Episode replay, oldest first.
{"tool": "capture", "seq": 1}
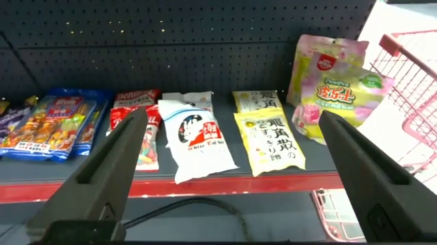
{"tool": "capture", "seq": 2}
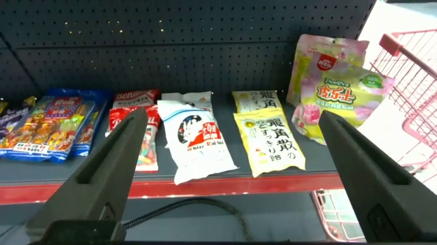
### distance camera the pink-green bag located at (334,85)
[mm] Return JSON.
{"value_mm": 459}

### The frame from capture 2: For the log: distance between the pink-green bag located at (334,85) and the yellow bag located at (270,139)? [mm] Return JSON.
{"value_mm": 175}

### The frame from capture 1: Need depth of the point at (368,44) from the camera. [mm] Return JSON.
{"value_mm": 526}

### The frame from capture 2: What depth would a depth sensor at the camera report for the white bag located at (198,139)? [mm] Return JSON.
{"value_mm": 472}

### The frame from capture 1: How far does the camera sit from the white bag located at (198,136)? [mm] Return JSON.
{"value_mm": 478}

